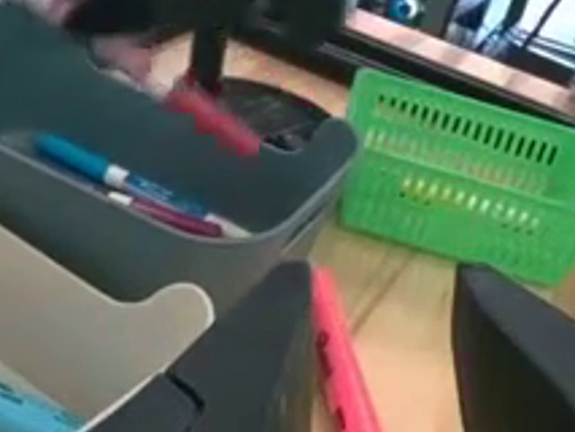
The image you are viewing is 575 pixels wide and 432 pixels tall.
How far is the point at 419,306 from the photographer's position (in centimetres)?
45.0

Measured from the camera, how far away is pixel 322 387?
1.243 feet

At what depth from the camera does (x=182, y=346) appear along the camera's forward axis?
0.286 meters

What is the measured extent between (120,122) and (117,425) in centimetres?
41.4

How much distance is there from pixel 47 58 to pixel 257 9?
0.687ft

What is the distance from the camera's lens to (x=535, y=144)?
1.815 ft

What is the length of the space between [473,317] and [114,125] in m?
0.397

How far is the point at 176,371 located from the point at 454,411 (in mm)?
331

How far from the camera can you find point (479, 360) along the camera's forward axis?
3.67 inches

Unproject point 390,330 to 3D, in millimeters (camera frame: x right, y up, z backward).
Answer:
(50, -55, -426)

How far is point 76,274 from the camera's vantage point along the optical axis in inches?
13.21

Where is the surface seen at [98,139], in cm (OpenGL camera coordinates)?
(-10.2, 4.2, -47.7)

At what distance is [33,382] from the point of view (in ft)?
1.106

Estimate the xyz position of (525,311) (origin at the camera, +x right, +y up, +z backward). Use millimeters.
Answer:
(24, -10, -90)

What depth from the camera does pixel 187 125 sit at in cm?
45.3

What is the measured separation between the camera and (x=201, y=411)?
69 millimetres
